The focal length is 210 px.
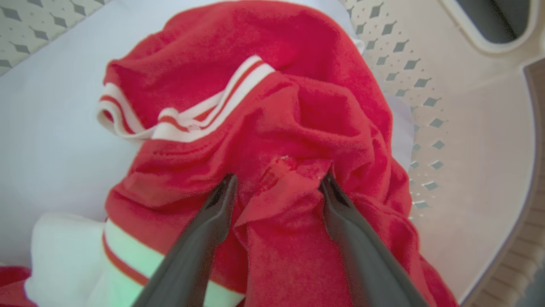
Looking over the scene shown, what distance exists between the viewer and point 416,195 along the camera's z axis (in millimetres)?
116

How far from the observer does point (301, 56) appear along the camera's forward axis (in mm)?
111

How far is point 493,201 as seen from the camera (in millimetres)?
84

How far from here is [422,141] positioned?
12.3 centimetres

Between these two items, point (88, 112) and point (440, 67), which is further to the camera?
point (88, 112)

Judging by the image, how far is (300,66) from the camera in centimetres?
11.4

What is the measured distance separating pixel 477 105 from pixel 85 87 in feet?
0.716

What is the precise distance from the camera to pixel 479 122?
0.313 feet

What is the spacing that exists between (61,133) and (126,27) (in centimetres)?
7.8

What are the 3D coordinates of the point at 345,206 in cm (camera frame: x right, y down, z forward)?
(2.9, 1.8, 8.4)

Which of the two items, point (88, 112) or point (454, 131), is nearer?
point (454, 131)

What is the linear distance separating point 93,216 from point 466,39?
0.731 feet

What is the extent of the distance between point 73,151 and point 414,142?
0.213m

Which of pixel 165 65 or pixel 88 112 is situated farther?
pixel 88 112

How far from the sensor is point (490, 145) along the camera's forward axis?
0.297 feet

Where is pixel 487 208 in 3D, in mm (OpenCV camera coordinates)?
(91, 20, 85)

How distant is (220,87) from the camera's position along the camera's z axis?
0.379 ft

